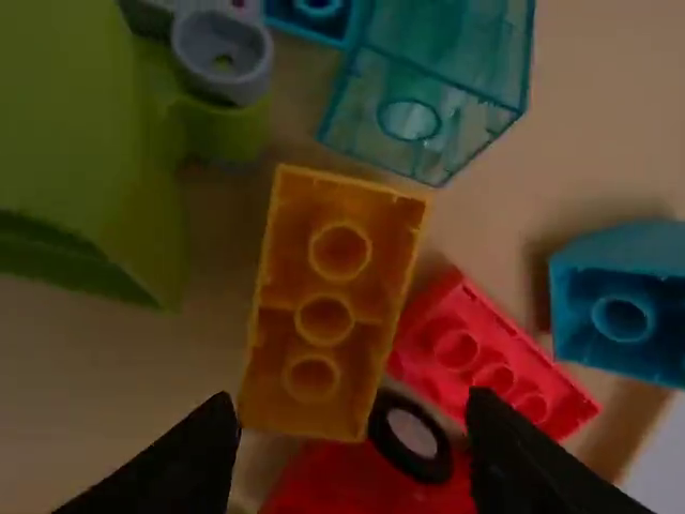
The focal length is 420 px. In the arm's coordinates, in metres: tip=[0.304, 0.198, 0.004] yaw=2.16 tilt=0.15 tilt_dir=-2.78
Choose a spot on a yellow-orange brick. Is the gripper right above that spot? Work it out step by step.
Yellow-orange brick: pixel (326, 311)
Spot straight below the gripper: (352, 397)
Offset right in the image ≈ -0.006 m
Offset up in the image ≈ 0.022 m
Image right, in the arm's axes = (cos(yaw), sin(yaw)) = (cos(2.16), sin(2.16)) = (-0.556, 0.831)
Image up, in the arm's axes = (-sin(yaw), cos(yaw)) = (-0.831, -0.556)
Move = offset right × image right + offset up × image up = -0.006 × (-0.556, 0.831) + 0.022 × (-0.831, -0.556) = (-0.015, -0.017) m
Goal = tip + move = (0.304, 0.198) + (-0.015, -0.017) = (0.289, 0.181) m
Distance to move = √((-0.015)² + (-0.017)²) = 0.023 m
Lined up (within 0.02 m)? 0.023 ≥ 0.02, so no
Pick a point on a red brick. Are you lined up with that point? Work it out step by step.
Red brick: pixel (482, 365)
Spot straight below the gripper: (352, 397)
Offset right in the image ≈ 0.036 m
Offset up in the image ≈ 0.000 m
Image right, in the arm's axes = (cos(yaw), sin(yaw)) = (cos(2.16), sin(2.16)) = (-0.556, 0.831)
Image up, in the arm's axes = (-sin(yaw), cos(yaw)) = (-0.831, -0.556)
Move = offset right × image right + offset up × image up = 0.036 × (-0.556, 0.831) + 0.000 × (-0.831, -0.556) = (-0.020, 0.030) m
Goal = tip + move = (0.304, 0.198) + (-0.020, 0.030) = (0.284, 0.228) m
Distance to move = √((-0.020)² + 0.030²) = 0.036 m
Lined up (within 0.02 m)? 0.036 ≥ 0.02, so no
